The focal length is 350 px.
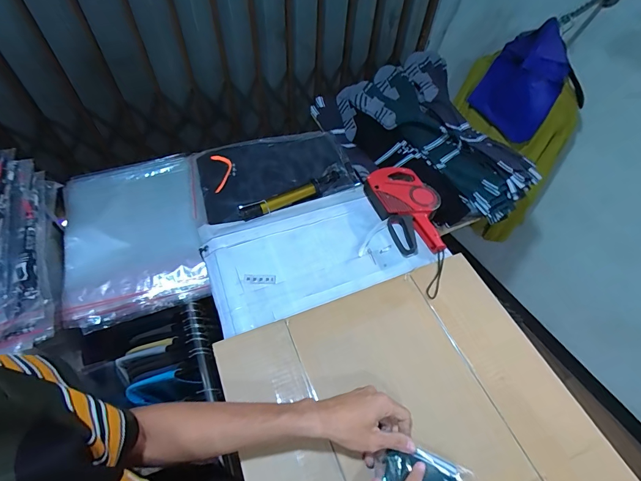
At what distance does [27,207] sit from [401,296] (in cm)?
71.6

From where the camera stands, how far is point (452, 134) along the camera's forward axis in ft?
3.158

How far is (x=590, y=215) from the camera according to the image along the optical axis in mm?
1415

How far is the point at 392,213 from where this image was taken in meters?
0.726

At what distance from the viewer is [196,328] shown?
73.7cm

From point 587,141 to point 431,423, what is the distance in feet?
4.438

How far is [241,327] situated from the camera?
1.984 feet

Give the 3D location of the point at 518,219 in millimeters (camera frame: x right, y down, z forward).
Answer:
(825, -88, 1449)

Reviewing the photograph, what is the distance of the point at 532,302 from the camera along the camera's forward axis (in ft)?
5.317

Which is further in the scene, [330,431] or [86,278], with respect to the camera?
[86,278]

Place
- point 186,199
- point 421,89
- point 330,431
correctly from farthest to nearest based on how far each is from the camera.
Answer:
point 421,89
point 186,199
point 330,431

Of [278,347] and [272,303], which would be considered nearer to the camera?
[278,347]

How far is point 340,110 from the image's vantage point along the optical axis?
43.67 inches

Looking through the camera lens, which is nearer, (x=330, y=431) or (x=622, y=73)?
(x=330, y=431)

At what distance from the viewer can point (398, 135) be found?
40.31 inches

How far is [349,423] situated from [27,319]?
0.488 m

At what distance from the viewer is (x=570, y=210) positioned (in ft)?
4.793

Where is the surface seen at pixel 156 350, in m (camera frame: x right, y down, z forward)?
(-0.393, 0.263, 0.832)

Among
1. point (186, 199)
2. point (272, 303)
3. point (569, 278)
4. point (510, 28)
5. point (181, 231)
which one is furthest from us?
point (569, 278)

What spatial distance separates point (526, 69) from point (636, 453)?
4.845ft

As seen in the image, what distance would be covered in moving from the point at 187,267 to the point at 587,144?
59.27 inches

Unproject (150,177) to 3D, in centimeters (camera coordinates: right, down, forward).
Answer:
(-47.3, -17.6, 96.5)

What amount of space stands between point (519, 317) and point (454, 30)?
1375 mm
